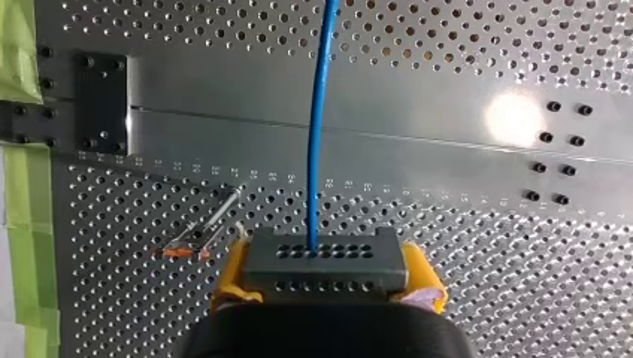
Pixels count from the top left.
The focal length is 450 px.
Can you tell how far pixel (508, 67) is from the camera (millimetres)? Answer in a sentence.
Along the camera's viewing axis, pixel (508, 67) is 430 mm out.
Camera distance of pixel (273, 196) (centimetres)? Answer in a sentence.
Pixel (273, 196) appears at a camera distance of 47.4 cm.
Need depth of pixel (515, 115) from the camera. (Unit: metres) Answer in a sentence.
Looking through the camera, pixel (515, 115) is about 0.442 m away.
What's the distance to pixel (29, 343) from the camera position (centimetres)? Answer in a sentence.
The camera sees pixel (29, 343) at a depth of 53.2 cm.
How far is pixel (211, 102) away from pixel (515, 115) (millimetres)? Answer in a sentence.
Between pixel (211, 102) and pixel (515, 115), the distance is 301 mm.
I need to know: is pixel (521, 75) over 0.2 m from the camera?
Yes.
